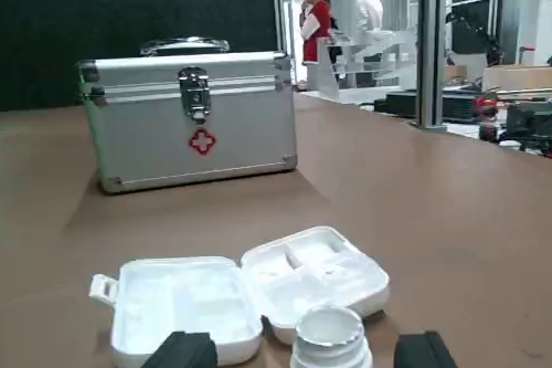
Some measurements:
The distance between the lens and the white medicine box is 27.0 cm.
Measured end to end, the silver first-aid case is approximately 24.0 cm.
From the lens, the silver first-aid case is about 51.9 cm away.
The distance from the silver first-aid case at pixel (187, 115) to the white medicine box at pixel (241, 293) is 32.3 cm.
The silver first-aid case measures 15.3 cm across.
